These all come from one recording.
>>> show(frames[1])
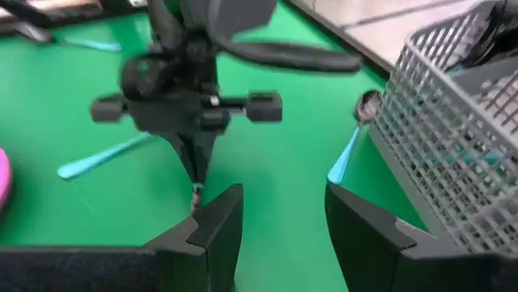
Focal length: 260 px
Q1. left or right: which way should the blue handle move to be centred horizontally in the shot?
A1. right

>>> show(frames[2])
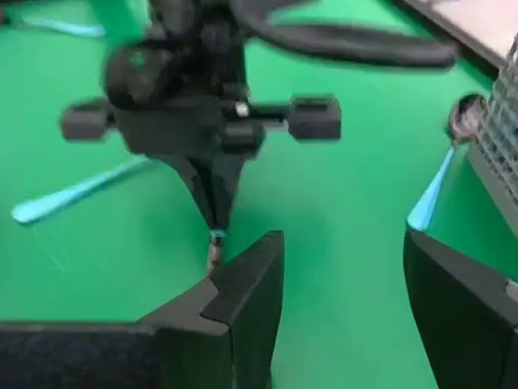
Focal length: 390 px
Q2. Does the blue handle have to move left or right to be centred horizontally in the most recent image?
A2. right

